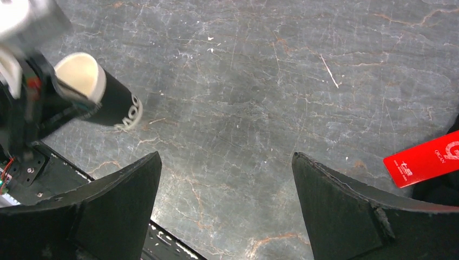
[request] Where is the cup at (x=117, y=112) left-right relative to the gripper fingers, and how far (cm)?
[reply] left 15.6
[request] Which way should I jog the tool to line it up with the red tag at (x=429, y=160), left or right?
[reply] right
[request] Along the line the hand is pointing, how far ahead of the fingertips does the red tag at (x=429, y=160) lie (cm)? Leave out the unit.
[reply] 10.5
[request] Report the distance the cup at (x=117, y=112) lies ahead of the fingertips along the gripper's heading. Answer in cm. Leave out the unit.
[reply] 14.7
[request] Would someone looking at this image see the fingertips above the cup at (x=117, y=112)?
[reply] no
